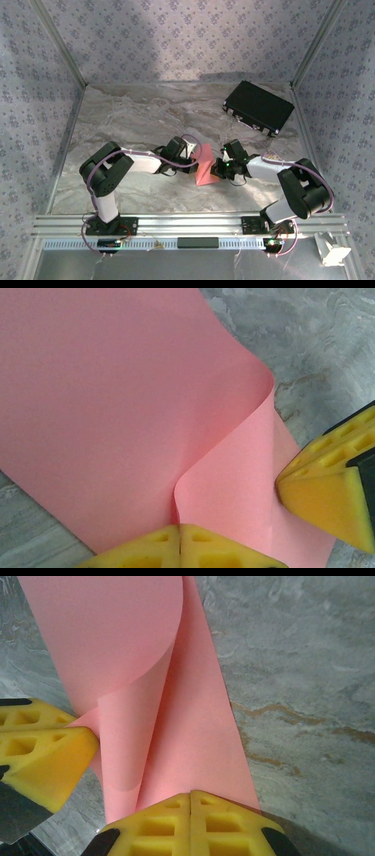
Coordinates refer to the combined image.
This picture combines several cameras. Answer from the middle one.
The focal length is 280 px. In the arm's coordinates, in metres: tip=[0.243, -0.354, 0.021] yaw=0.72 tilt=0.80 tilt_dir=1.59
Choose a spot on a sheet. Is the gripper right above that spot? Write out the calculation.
Sheet: at (87, 388)
Where the gripper would land: (170, 537)
Offset right in the picture: about -0.032 m
Offset up in the picture: about 0.049 m
Picture right, in the arm's axes = (cos(yaw), sin(yaw)) = (cos(0.72), sin(0.72)) = (0.752, 0.659)
Picture up, in the arm's axes = (-sin(yaw), cos(yaw)) = (-0.659, 0.752)
Move = offset right * picture right + offset up * picture up = -0.032 * (0.752, 0.659) + 0.049 * (-0.659, 0.752) = (-0.056, 0.016) m
Target = tip + move = (0.243, -0.354) + (-0.056, 0.016) = (0.187, -0.338) m
Distance to move = sqrt((-0.056)^2 + 0.016^2) = 0.058 m
Lined up (within 0.02 m)? 0.058 >= 0.02, so no
